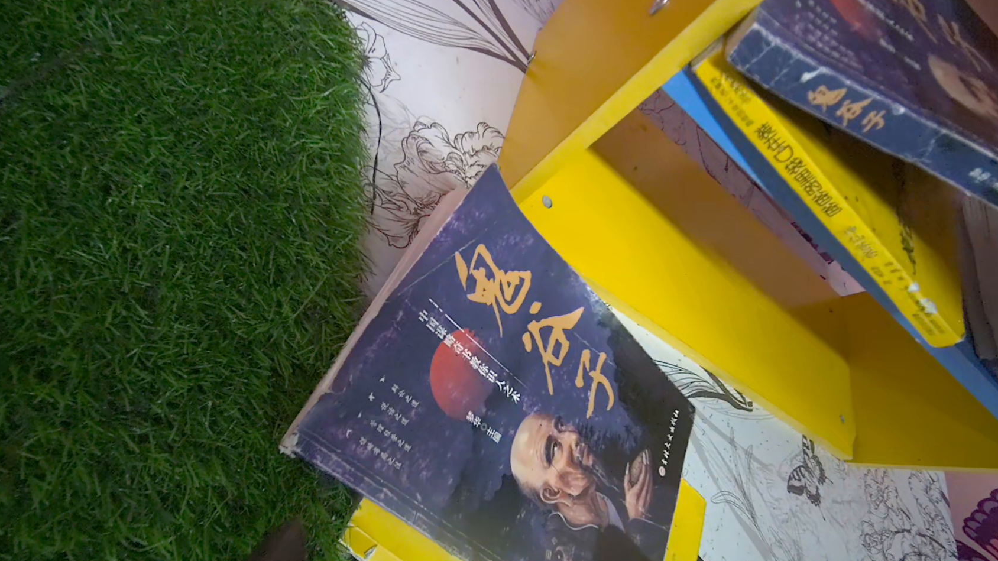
If a tag for the gripper must sit beside it facing the turf, should it go on the gripper's left or right side?
Options: left | right
Answer:
left
If you scatter-plot the objects' pixel coordinates on matplotlib's default y-up axes without inverting them, which of the yellow book at (x=885, y=208) or the dark book at (x=878, y=51) is plotted higher?
Options: the dark book | the yellow book
Answer:
the yellow book
Quick one: tapping the turf to move it nearer the dark book at (x=878, y=51). left or right side, as seen in the image?
Options: right | left
Answer:
left
